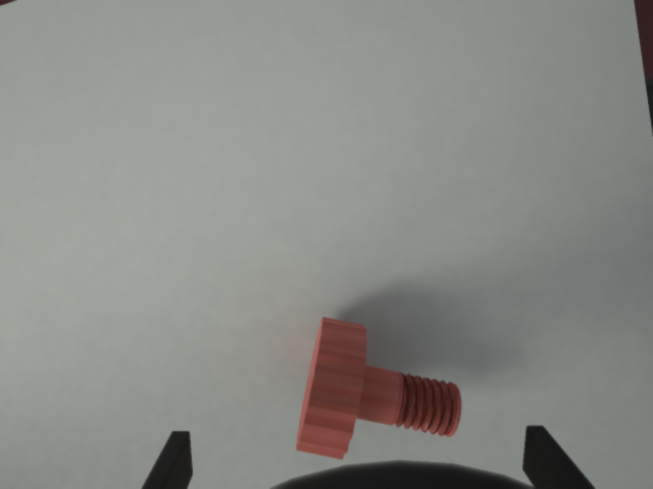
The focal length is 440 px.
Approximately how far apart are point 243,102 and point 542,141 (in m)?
0.115

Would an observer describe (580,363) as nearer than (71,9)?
No

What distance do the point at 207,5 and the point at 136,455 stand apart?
0.192m

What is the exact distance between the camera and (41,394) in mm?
194

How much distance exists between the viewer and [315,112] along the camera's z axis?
169 mm

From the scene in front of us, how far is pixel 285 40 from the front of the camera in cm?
16.4

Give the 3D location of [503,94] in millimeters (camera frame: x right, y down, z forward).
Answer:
(66, -57, 166)

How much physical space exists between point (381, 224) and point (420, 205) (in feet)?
0.057

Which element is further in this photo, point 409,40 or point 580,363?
point 580,363

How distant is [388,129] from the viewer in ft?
0.555

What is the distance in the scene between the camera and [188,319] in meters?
0.186

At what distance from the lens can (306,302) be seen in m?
0.183

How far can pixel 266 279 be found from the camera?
18.2 centimetres

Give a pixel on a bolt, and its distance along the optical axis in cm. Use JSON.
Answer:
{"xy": [377, 398], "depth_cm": 15.5}

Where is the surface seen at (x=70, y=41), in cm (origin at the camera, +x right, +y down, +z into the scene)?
(-9.6, -7.6, 16.6)

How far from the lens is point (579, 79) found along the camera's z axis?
164 millimetres

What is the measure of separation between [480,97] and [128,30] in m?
0.134
